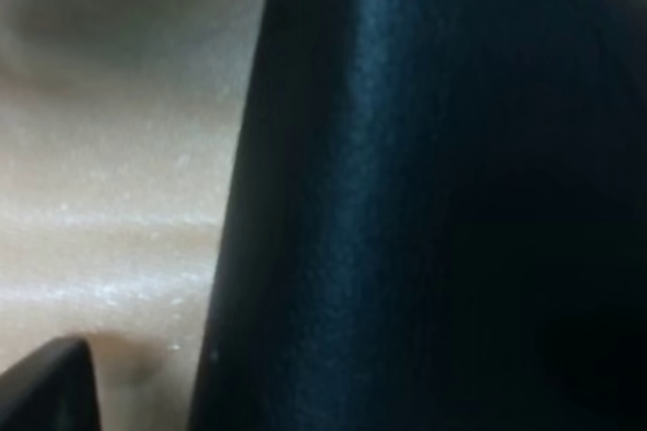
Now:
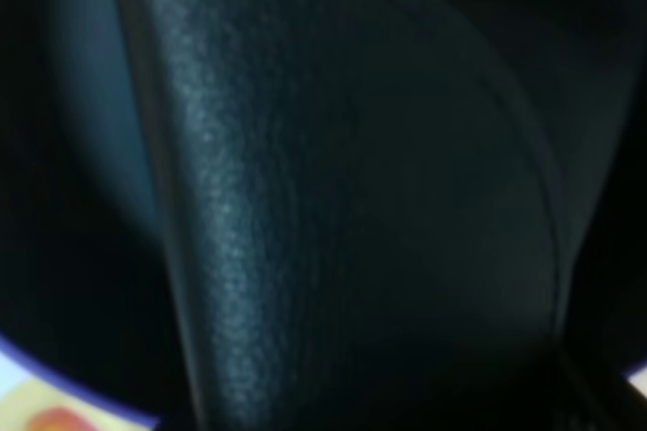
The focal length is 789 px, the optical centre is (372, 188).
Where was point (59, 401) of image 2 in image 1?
out of view
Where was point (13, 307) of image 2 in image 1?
out of view
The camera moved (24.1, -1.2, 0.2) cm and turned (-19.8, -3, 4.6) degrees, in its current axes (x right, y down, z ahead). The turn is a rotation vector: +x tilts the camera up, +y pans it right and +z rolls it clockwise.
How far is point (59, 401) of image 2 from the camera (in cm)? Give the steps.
Same point in image 1: out of view, so can't triangulate
Estimated depth ≈ 16.5 cm
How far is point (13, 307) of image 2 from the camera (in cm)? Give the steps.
Same point in image 1: out of view, so can't triangulate
Estimated depth ≈ 13.9 cm
